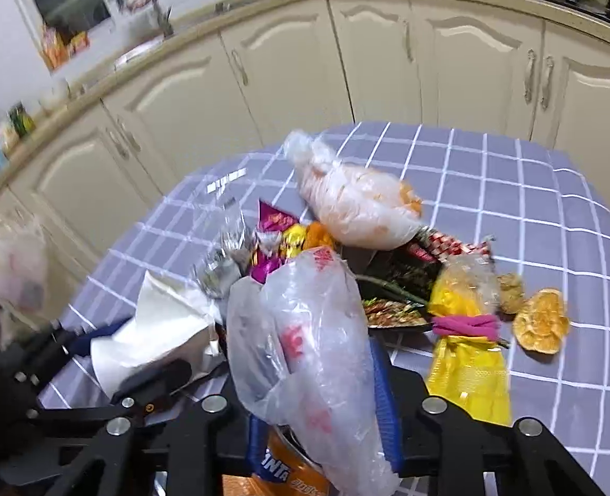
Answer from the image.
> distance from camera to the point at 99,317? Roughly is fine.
26 centimeters.
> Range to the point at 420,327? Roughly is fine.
16 centimeters.
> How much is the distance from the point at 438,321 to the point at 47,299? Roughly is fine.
134 centimeters.
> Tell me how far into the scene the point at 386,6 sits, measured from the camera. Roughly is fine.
78 centimeters.
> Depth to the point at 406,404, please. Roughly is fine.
8 centimeters.
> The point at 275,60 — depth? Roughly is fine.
104 centimeters.
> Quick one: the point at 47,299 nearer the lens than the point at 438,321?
No.
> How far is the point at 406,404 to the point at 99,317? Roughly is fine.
29 centimeters.
